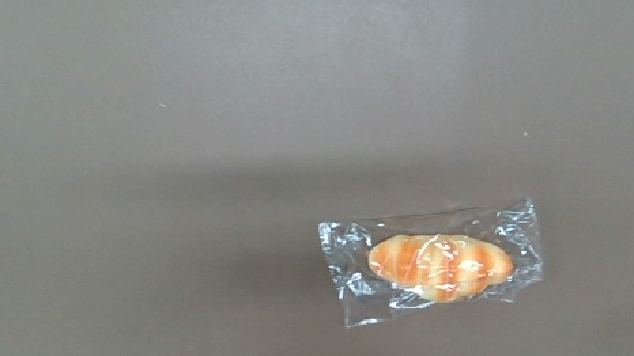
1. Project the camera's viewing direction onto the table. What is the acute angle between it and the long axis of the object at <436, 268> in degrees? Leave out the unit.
87
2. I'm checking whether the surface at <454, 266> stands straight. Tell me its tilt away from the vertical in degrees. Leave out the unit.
77
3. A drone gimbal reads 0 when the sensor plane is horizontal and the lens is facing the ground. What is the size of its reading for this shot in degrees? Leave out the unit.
10
